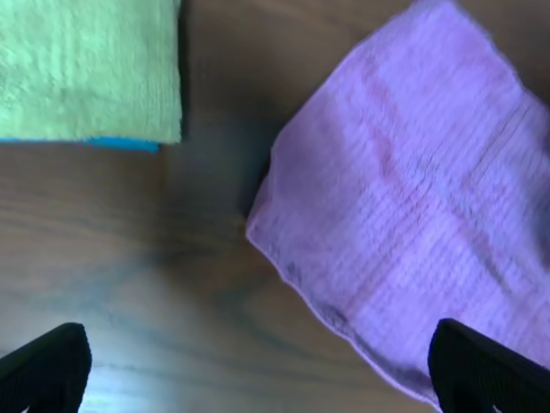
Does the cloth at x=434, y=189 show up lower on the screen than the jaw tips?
no
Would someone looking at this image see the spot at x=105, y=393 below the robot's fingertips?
yes
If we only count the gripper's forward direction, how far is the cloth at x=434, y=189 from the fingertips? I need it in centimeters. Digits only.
20.0
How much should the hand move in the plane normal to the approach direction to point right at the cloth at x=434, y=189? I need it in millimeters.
right 145 / down 45
